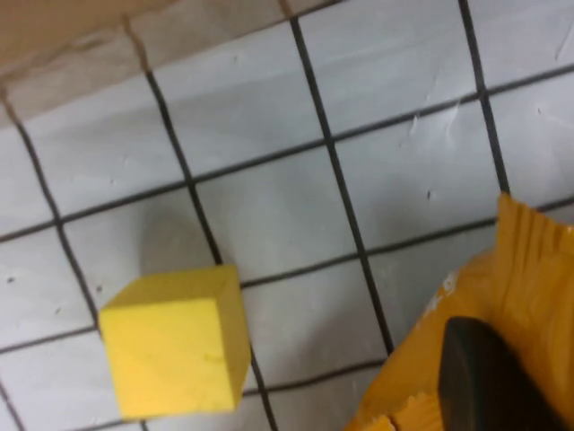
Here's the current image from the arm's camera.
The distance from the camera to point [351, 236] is 0.221 m.
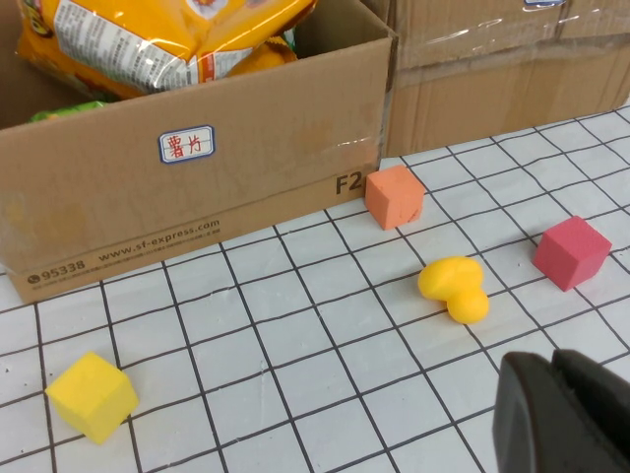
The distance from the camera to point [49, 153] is 0.354 m.
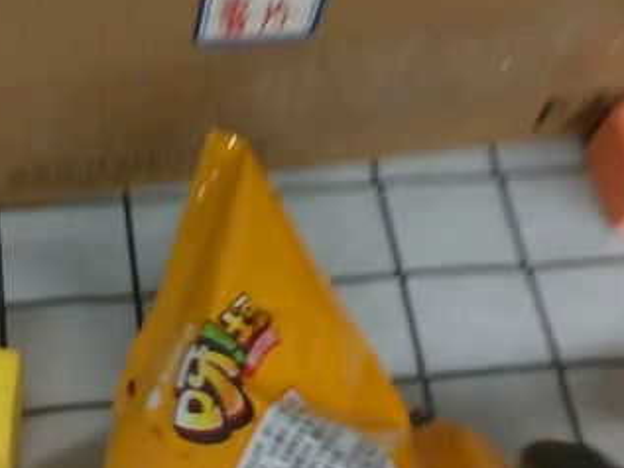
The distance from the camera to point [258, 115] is 0.422 m.
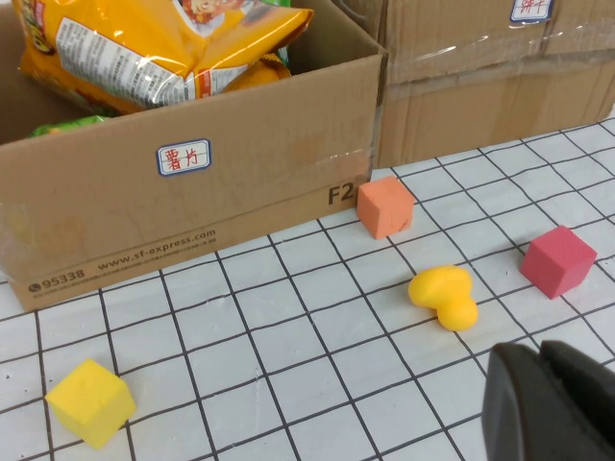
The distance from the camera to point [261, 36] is 0.366 m.
